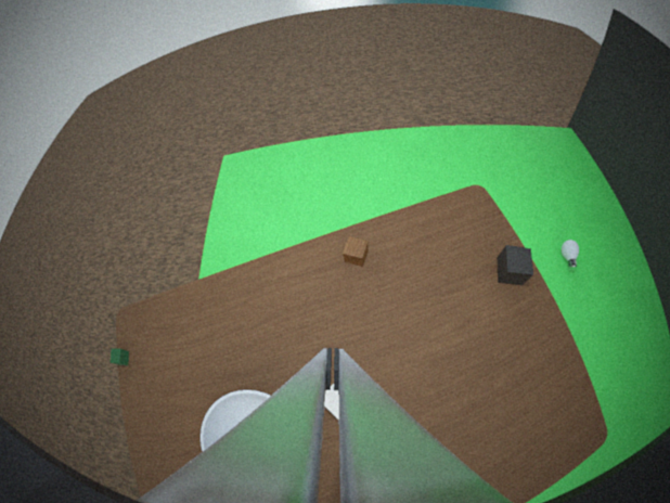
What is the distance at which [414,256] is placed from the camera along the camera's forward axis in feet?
1.140

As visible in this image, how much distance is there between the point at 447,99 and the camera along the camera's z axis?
1.777 m

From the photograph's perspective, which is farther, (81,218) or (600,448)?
(81,218)

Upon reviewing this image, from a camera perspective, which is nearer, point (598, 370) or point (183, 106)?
point (598, 370)

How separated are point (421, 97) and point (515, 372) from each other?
2012 millimetres

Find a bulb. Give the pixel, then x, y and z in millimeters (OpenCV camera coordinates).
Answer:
(570, 253), at (308, 3, 298)

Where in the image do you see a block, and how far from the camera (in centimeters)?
[356, 252], 33.4 centimeters

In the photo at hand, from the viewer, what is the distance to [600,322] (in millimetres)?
267

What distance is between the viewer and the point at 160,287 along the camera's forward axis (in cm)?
135.1

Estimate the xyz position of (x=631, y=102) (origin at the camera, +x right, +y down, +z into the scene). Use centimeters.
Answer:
(47.6, -23.7, 25.1)

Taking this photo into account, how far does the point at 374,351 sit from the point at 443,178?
0.868ft

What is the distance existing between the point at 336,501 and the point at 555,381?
275mm

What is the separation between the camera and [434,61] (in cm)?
207.0

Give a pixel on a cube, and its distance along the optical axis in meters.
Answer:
[514,265], 0.288 meters

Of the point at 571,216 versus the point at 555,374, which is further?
the point at 571,216

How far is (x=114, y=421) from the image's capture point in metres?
1.022

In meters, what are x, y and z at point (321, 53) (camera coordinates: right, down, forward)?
(-0.128, -1.859, 2.328)

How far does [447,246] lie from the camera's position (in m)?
0.347

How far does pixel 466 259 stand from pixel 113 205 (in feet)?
7.627

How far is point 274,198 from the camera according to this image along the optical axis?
42.2 cm
